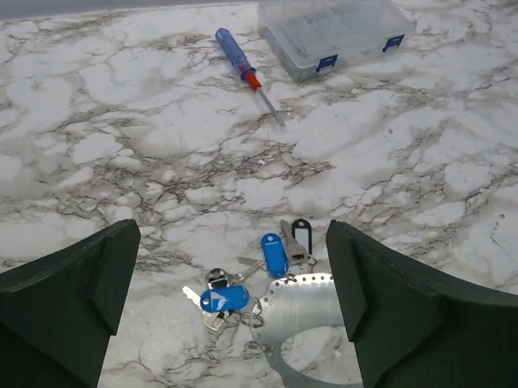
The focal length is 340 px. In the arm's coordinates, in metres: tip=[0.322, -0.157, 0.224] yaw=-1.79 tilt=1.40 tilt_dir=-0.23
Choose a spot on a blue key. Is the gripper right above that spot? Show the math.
Blue key: at (228, 298)
Spot straight below the gripper: (222, 309)
Error right in the picture ~ 0.005 m
Error up in the picture ~ 0.009 m
Picture right, in the arm's axes = (cos(yaw), sin(yaw)) = (cos(-1.79), sin(-1.79)) = (-0.217, -0.976)
Picture up, in the arm's axes = (-sin(yaw), cos(yaw)) = (0.976, -0.217)
Move = error right * picture right + error up * picture up = 0.005 * (-0.217, -0.976) + 0.009 * (0.976, -0.217) = (0.008, -0.007) m
Goal = tip + move = (0.322, -0.157) + (0.008, -0.007) = (0.330, -0.164) m
Distance to move = sqrt(0.008**2 + (-0.007)**2) = 0.011 m
Lined up (within 0.02 m)? 0.011 < 0.02, so yes
